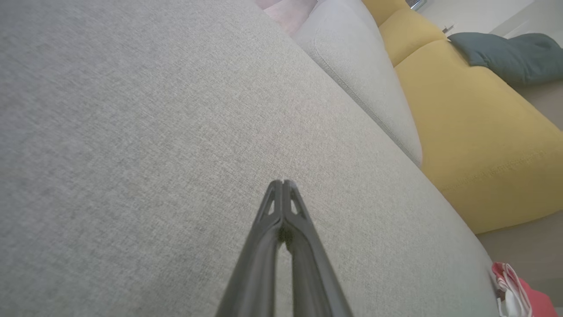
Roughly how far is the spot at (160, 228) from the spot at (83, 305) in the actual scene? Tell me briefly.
Roughly 4.4 centimetres in a straight line.
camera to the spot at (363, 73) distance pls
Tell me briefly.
The camera is 61.8 centimetres from the spot at (363, 73).
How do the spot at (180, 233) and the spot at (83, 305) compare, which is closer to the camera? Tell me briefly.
It's the spot at (83, 305).
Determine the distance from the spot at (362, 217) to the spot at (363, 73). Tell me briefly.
Best guess: 53.6 centimetres.
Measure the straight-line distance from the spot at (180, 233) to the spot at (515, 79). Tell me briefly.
That's roughly 140.0 centimetres.
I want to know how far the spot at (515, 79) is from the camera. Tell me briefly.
Maybe 88.8 centimetres.
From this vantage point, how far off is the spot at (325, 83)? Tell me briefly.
About 34.3 centimetres.
